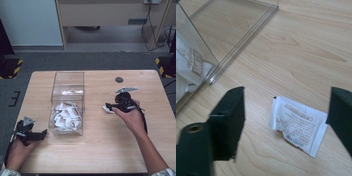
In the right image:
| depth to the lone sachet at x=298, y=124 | 18.1 cm. |
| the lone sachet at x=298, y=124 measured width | 6.2 cm. |
